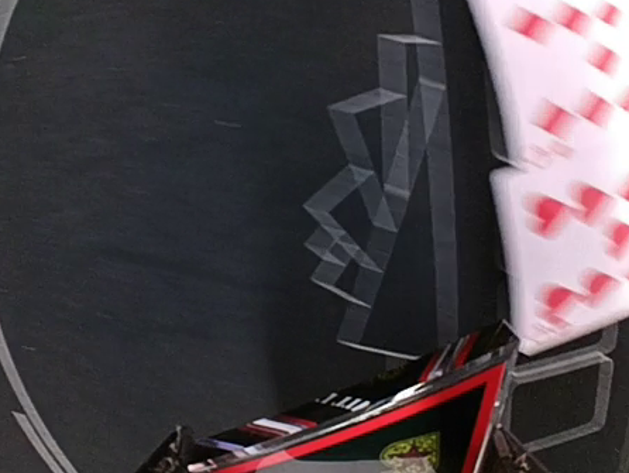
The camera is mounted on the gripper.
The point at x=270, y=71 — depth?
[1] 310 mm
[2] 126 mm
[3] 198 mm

2

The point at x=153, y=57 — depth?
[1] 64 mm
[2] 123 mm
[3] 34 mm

2

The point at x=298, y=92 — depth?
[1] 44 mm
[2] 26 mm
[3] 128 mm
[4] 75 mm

3

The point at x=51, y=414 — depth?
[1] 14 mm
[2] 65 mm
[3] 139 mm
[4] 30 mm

3

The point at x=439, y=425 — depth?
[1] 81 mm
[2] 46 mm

1

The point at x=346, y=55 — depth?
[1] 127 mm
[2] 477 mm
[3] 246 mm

1

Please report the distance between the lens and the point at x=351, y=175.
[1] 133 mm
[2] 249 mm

1

